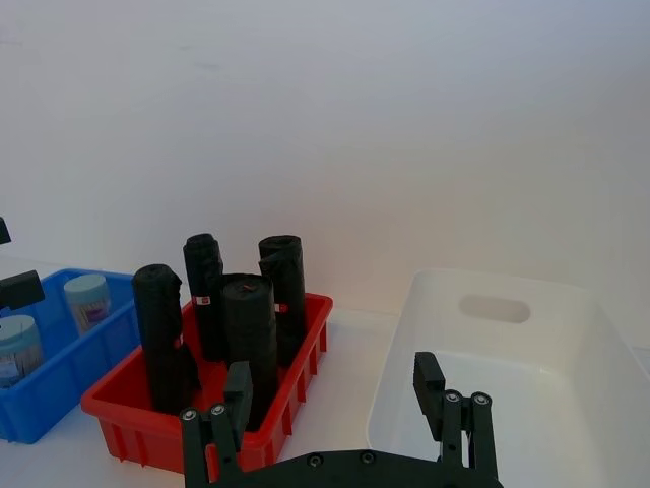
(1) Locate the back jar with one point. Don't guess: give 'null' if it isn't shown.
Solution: (87, 299)
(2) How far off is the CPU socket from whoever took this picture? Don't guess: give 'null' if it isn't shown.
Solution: null
